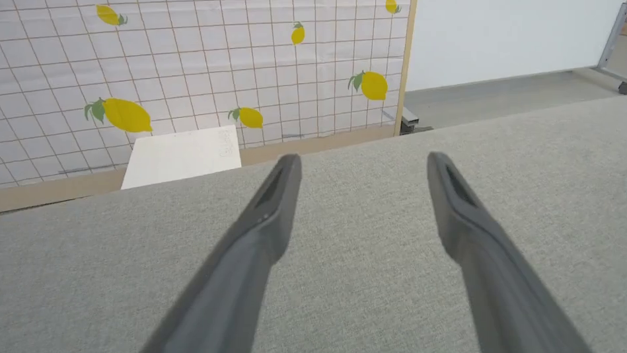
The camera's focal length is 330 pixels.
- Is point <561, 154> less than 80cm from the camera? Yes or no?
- Yes.
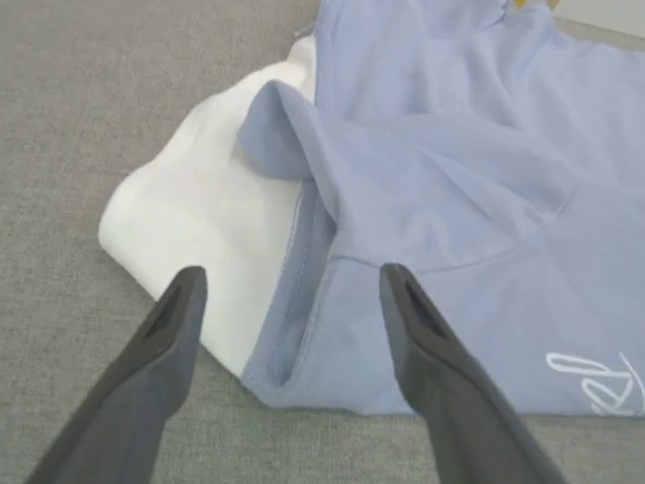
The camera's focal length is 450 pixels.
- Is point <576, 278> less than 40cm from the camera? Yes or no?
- Yes.
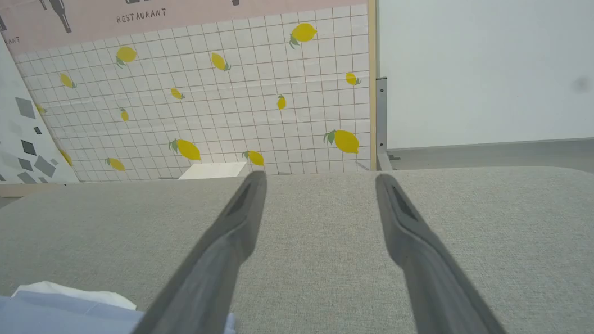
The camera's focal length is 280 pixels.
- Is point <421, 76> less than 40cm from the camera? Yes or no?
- No.
